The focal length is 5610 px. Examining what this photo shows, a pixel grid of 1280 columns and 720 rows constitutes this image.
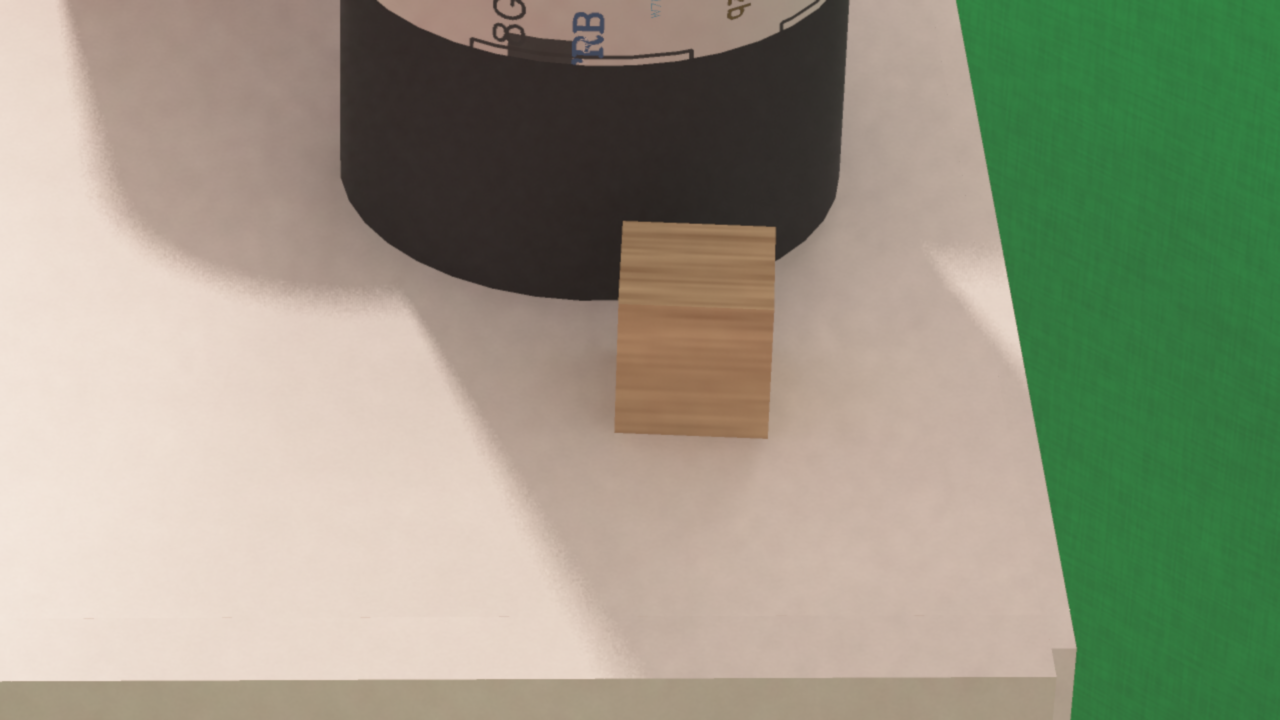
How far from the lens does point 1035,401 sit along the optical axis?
1.502m

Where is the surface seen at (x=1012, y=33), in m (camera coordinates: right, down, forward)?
(0.097, -0.085, 1.453)

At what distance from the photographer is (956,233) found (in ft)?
2.754

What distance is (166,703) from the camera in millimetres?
742

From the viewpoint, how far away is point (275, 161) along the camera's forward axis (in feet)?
2.792

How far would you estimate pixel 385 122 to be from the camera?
2.696ft

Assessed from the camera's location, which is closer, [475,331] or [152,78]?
[475,331]

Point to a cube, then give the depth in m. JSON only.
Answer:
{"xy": [695, 330], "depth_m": 0.783}

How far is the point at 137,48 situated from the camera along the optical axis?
0.878 meters

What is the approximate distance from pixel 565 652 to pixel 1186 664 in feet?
2.525

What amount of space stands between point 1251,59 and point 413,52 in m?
0.616

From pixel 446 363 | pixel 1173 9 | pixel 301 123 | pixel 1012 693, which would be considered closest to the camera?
pixel 1012 693

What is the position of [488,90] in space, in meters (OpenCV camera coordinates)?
(-0.022, -0.039, 0.805)

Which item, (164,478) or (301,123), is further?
(301,123)

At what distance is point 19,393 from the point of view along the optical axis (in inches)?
31.36

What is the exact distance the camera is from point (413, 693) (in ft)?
2.438

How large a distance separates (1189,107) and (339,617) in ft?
2.283

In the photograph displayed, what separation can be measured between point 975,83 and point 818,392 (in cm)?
67.5
